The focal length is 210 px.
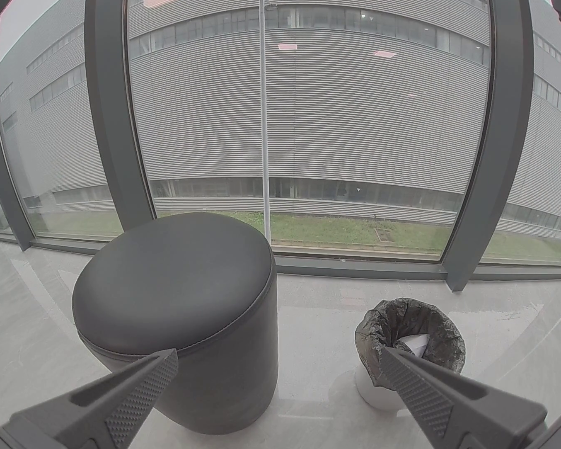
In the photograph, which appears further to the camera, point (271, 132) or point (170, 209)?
point (170, 209)

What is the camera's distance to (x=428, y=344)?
1.422 feet

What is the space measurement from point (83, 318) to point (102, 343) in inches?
2.06

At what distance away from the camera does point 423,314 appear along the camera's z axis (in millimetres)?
459

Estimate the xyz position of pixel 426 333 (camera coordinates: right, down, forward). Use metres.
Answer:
(0.380, 0.274, 0.450)

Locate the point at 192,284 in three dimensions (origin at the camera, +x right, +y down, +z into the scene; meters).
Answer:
(-0.105, 0.070, 0.239)

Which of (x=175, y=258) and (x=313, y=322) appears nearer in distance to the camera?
(x=175, y=258)

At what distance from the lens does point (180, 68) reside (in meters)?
0.653

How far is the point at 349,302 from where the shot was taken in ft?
2.539

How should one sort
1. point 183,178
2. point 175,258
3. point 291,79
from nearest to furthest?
point 175,258
point 291,79
point 183,178

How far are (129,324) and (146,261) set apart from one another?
10.8 centimetres

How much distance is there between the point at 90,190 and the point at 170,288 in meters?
1.148

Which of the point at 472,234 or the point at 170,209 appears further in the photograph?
the point at 170,209

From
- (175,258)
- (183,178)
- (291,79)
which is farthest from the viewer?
(183,178)

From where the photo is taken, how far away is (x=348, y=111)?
0.682 metres

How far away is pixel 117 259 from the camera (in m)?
0.275

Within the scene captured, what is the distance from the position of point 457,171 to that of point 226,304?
0.964 metres

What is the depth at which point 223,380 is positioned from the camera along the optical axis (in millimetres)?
226

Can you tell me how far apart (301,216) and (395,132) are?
47.8 cm

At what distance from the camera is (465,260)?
0.733 metres

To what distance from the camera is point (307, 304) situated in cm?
77.1

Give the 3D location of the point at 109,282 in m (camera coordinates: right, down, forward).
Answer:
(-0.227, 0.072, 0.232)

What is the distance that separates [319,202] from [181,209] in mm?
604
